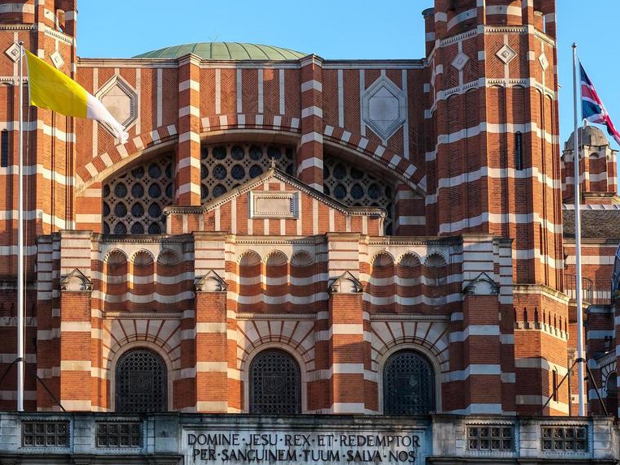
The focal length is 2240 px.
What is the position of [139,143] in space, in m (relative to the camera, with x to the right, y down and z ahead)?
(-5.00, -2.63, 65.87)

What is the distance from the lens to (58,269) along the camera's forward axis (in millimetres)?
60858

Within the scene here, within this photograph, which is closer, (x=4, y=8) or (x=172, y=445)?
(x=172, y=445)

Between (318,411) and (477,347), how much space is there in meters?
4.60

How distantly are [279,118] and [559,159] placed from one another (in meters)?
8.30

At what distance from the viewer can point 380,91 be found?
67011mm

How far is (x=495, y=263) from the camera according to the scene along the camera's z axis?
61.1 m

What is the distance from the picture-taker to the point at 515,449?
55612 millimetres

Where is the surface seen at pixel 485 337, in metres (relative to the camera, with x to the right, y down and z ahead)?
(4.71, 2.83, 60.34)

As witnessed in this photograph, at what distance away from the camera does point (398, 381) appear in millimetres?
61238

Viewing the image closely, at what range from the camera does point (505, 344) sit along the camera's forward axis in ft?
200

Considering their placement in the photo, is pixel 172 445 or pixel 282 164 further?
pixel 282 164

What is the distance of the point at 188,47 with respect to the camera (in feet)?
235

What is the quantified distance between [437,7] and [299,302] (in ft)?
34.6

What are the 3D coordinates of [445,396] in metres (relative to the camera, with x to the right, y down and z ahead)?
(3.69, 4.45, 60.99)

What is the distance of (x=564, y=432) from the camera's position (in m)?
55.9

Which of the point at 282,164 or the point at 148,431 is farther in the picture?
the point at 282,164

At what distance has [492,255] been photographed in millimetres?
61013

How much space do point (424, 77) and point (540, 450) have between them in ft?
50.0

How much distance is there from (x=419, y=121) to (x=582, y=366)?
1063cm

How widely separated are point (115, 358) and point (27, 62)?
853 cm
